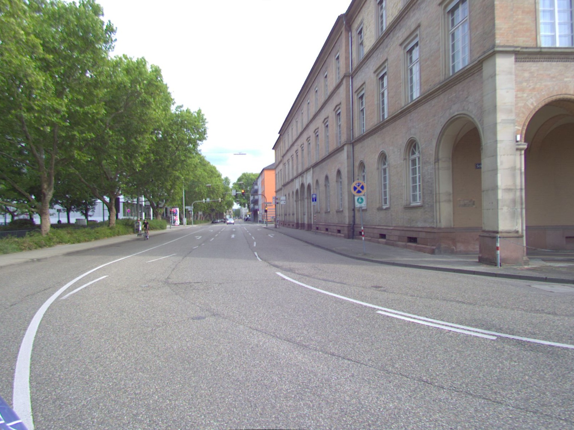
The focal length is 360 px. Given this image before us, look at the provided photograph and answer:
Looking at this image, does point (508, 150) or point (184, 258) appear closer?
point (508, 150)

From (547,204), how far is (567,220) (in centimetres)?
93

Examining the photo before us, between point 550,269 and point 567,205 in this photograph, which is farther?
point 567,205

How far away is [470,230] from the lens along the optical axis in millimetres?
13564

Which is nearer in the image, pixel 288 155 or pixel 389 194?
pixel 389 194

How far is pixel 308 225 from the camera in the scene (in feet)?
116

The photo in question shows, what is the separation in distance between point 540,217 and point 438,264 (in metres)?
5.79

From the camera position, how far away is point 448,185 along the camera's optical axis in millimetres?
13452

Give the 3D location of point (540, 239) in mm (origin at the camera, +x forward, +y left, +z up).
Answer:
(13707, -9334, -895)

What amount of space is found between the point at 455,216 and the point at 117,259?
13.5 meters

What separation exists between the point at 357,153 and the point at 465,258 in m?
11.1

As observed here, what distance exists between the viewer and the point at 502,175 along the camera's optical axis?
10.3 m

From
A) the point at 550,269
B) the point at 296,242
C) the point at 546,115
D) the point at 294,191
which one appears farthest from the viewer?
the point at 294,191

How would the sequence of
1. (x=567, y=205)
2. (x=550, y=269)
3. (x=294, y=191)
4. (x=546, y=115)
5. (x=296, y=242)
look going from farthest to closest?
(x=294, y=191)
(x=296, y=242)
(x=567, y=205)
(x=546, y=115)
(x=550, y=269)

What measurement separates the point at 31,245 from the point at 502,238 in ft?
69.2

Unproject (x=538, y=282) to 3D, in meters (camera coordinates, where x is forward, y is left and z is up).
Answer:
(8.53, -5.76, -1.51)

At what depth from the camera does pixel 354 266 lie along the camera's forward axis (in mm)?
11722

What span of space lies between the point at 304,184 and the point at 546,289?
96.3ft

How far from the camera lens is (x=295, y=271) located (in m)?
10.6

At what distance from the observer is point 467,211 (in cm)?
1357

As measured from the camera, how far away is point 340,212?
954 inches

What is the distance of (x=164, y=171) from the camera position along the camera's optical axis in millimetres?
35794

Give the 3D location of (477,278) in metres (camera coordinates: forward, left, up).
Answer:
(9.20, -4.74, -1.53)
